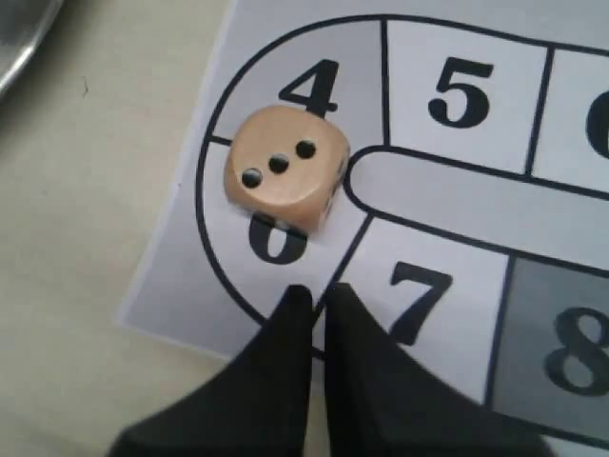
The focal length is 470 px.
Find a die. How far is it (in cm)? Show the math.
Pixel: (284, 176)
Edge pixels: (232, 141), (337, 186)
Apparent size = sqrt((337 - 232)^2 + (186 - 141)^2) = 114 px
Physical size ≈ 3.1 cm
Depth = focal length * physical size / apparent size = 470 * 3.1 / 114 = 12.8 cm
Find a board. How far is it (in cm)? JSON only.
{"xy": [448, 204], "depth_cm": 14.6}
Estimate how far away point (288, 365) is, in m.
0.078
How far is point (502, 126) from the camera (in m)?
0.149
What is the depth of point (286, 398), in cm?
6.6
